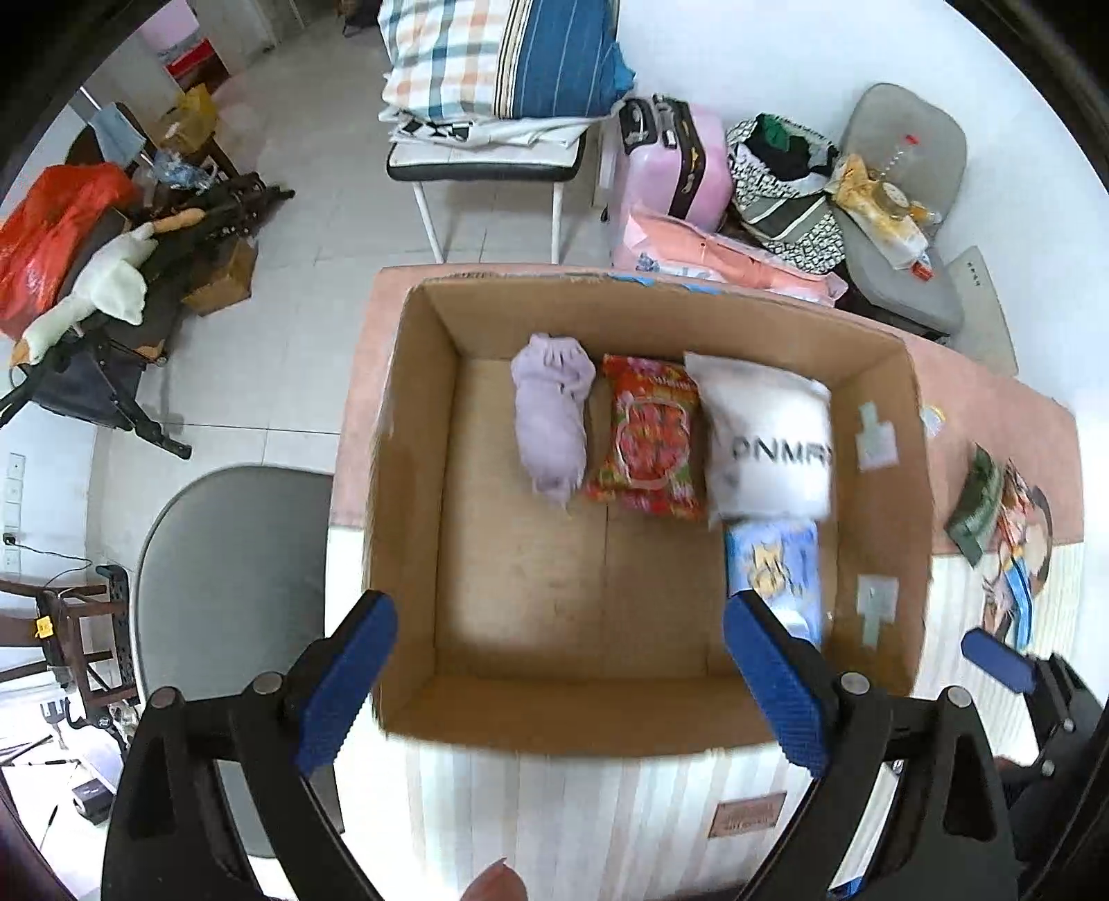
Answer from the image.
Operator: Sliding the camera sideways to centre the white lettered pillow pack at (770,444), which way should it move, right or left?
A) right
B) left
Robot: A) right
Operator: If I poke the blue cartoon pack at (777,569) on its right side, will it slide toward the centre of the photo?
A) yes
B) no
Robot: A) yes
